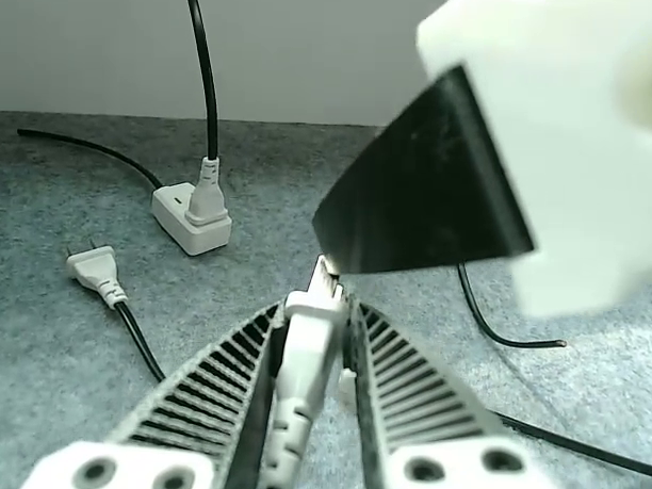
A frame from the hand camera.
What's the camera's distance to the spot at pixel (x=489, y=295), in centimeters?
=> about 36.8 centimeters
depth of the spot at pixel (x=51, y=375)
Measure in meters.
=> about 0.229 meters
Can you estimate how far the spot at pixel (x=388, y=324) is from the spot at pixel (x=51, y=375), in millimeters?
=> about 192 millimeters
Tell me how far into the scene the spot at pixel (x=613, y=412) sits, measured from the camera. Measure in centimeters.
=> about 29.8 centimeters
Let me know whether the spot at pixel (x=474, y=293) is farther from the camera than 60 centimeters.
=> no
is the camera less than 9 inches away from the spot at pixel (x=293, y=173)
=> no
